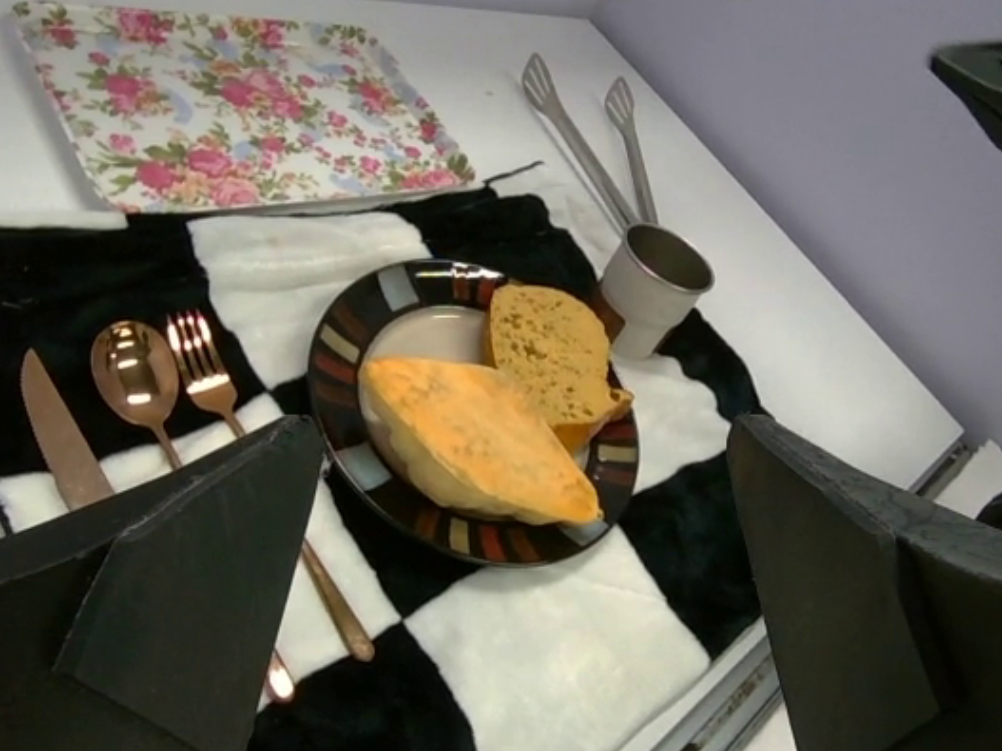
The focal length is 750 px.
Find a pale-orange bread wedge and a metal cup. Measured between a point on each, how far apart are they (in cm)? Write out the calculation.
Pale-orange bread wedge: at (478, 451), depth ~ 40.5 cm
Metal cup: at (655, 276), depth ~ 52.5 cm
Offset in the image plane ~ 15.5 cm
Depth offset = 52.5 - 40.5 = 12.0 cm
Straight-line distance = sqrt(offset in the image plane**2 + depth offset**2) = sqrt(15.5**2 + 12.0**2) = 19.6 cm
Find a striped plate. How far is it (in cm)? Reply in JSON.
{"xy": [398, 308], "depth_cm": 48.6}
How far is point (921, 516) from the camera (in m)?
0.091
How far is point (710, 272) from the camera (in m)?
0.560
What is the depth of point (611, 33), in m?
0.990
